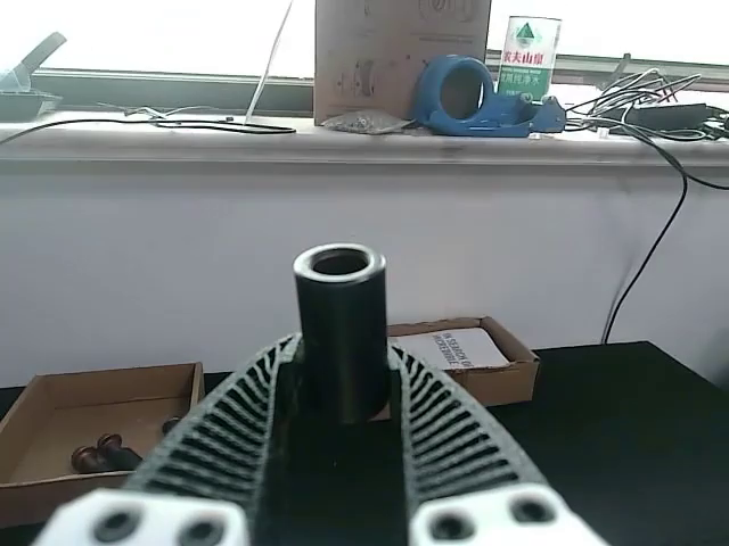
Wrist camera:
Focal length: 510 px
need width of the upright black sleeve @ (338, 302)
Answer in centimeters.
1.9 centimeters
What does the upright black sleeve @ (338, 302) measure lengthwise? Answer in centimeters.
4.3 centimeters
